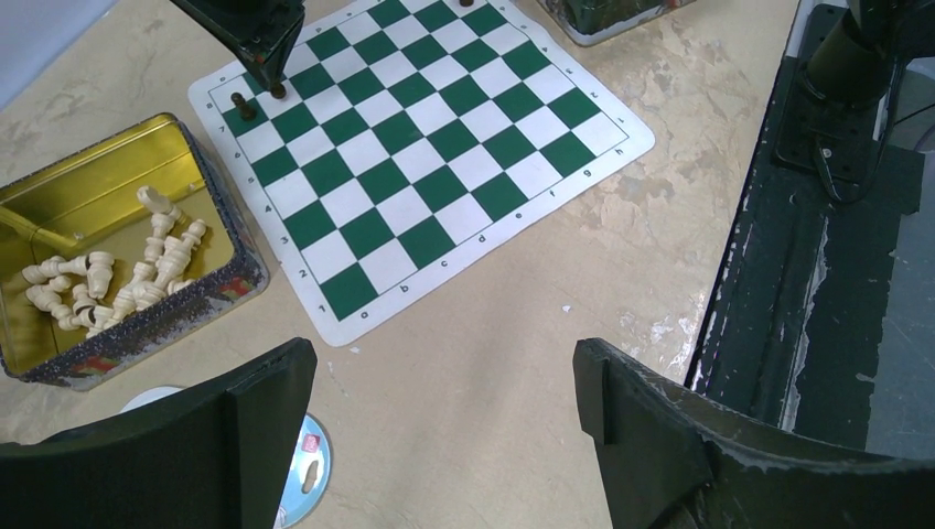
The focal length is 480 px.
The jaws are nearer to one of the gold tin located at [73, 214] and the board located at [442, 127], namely the board.
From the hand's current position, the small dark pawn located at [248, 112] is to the left.
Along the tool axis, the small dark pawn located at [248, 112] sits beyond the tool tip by 0.335 meters.
